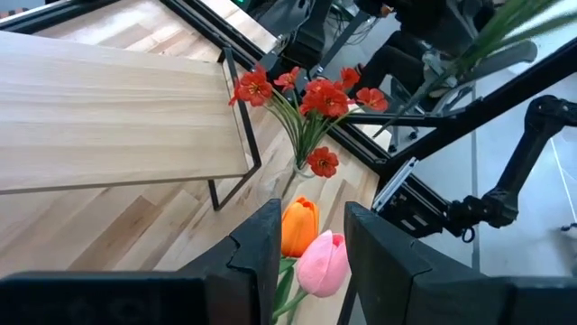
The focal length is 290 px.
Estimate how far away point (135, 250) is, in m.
0.422
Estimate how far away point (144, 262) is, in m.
0.421
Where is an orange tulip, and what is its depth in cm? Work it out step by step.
Location: (301, 212)
Edges: (300, 197), (300, 256)
Span in pixels = 256 - 197 = 59 px
Real span ≈ 4.4 cm
Distance = focal length · real span / span in pixels = 290 · 4.4 / 59 = 21.6 cm
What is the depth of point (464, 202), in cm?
77.6
